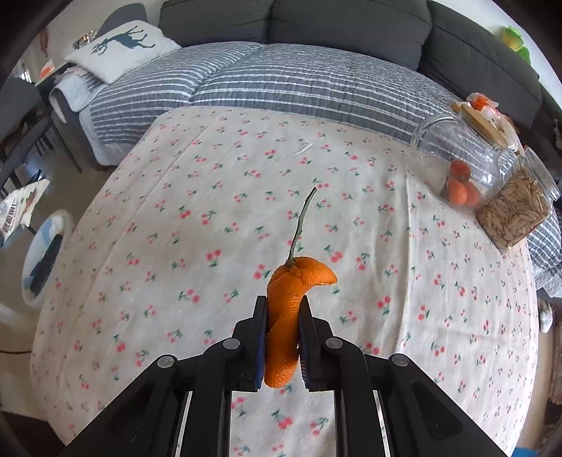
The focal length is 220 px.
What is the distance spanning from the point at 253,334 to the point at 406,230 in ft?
0.64

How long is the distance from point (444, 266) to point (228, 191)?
25.1cm

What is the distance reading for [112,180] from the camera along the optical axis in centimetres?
24.1

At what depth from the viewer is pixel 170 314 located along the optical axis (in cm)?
16.2

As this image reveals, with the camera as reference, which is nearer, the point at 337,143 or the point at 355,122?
the point at 337,143

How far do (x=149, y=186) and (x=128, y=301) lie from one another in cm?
14.4

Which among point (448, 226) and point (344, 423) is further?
point (448, 226)

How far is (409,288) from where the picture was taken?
174mm

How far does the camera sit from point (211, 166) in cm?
24.2

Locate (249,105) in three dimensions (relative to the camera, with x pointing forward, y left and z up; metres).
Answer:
(0.329, 0.060, 0.256)

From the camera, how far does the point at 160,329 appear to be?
155mm

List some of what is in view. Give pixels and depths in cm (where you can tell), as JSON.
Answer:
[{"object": "seed jar", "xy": [516, 207]}, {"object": "cherry-print tablecloth", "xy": [218, 211], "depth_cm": 21.2}, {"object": "orange peel", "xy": [286, 309], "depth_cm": 10.0}]

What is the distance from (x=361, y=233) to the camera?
20.4cm

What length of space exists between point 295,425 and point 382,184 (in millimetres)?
267

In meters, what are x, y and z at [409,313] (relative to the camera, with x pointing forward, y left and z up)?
(0.163, -0.113, -0.058)

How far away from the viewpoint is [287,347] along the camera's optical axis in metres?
0.10

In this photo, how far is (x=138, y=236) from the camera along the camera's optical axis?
19.5 centimetres

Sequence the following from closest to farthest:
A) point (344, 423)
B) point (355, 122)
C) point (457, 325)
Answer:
point (344, 423), point (457, 325), point (355, 122)
